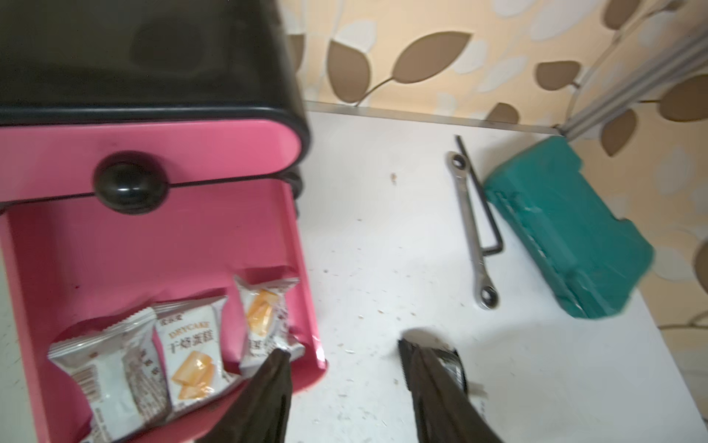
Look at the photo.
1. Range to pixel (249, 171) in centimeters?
16.9 centimeters
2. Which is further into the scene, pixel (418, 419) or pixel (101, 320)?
pixel (101, 320)
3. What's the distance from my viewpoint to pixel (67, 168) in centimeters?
12.3 centimeters
